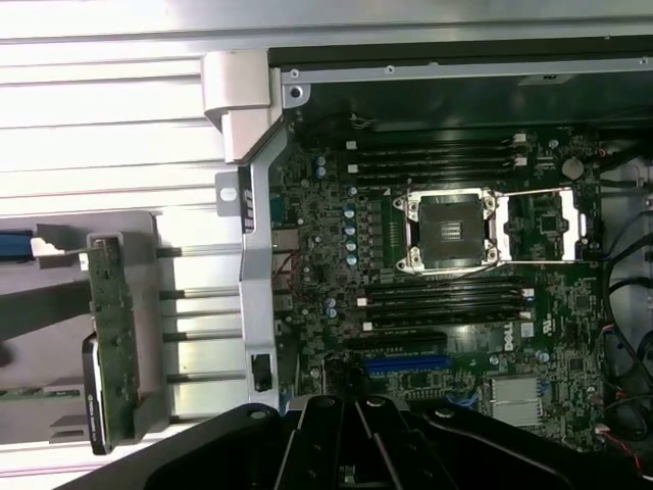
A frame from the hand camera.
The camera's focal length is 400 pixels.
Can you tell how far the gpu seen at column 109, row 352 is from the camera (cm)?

30 centimeters

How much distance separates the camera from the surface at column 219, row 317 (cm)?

37 centimeters

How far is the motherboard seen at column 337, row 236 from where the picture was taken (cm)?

36 centimeters

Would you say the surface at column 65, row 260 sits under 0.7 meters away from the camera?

Yes

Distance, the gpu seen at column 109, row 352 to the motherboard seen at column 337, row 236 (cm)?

20 centimeters

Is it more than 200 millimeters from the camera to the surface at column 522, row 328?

Yes

